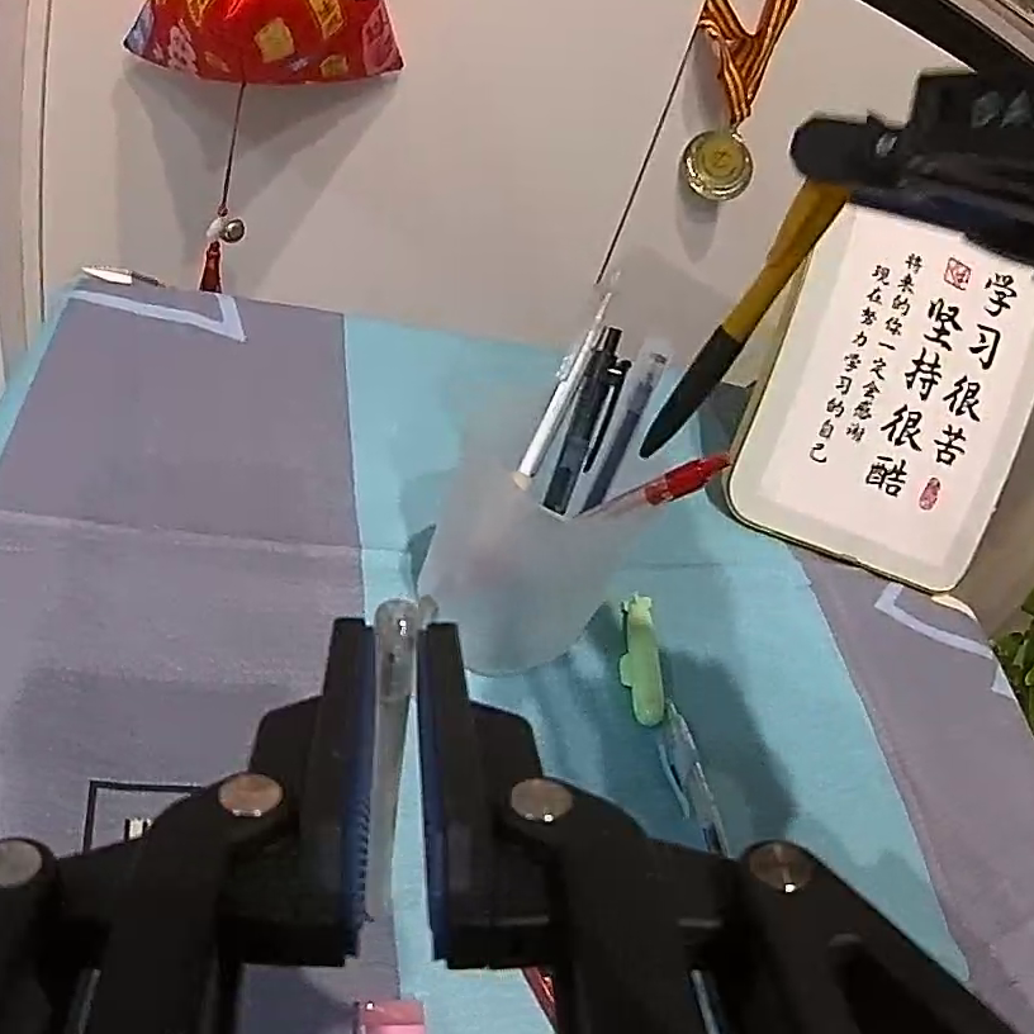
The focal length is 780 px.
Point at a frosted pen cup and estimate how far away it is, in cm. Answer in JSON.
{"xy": [516, 573], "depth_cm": 26.6}
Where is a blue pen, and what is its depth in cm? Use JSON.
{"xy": [657, 361], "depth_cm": 28.0}
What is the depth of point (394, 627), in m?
0.130
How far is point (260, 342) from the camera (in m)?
0.434
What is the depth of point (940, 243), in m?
0.360
